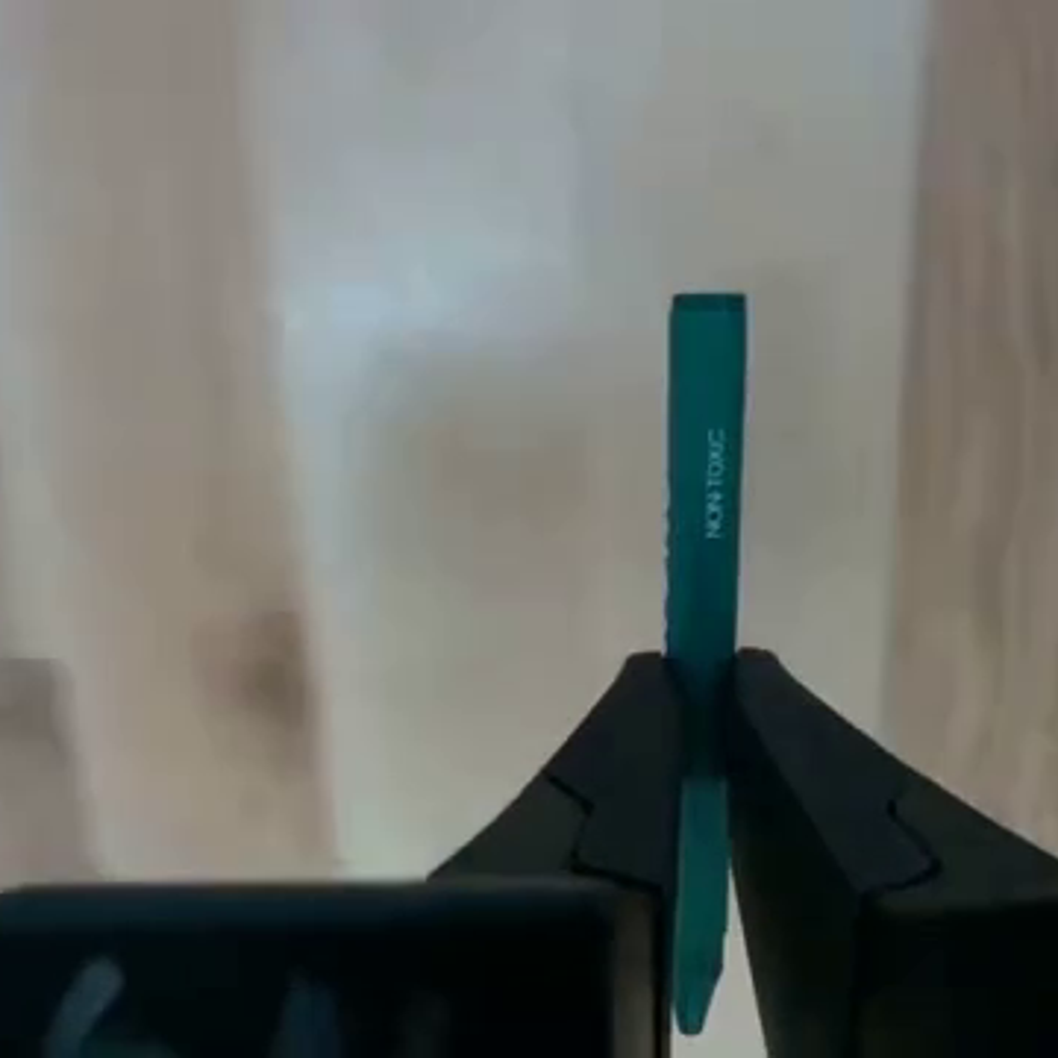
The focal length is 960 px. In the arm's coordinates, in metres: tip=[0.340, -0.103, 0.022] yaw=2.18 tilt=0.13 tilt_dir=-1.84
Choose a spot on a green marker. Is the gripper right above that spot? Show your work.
Green marker: pixel (700, 504)
Spot straight below the gripper: (708, 618)
Error right in the image ≈ -0.001 m
Error up in the image ≈ 0.026 m
Image right, in the arm's axes = (cos(yaw), sin(yaw)) = (cos(2.18), sin(2.18)) = (-0.572, 0.820)
Image up, in the arm's axes = (-sin(yaw), cos(yaw)) = (-0.820, -0.572)
Move = error right · image right + error up · image up = -0.001 · (-0.572, 0.820) + 0.026 · (-0.820, -0.572) = (-0.021, -0.016) m
New position = tip + move = (0.340, -0.103) + (-0.021, -0.016) = (0.319, -0.119) m
Length of the move = √((-0.021)² + (-0.016)²) = 0.026 m
Lined up (within 0.02 m)? 0.026 ≥ 0.02, so no
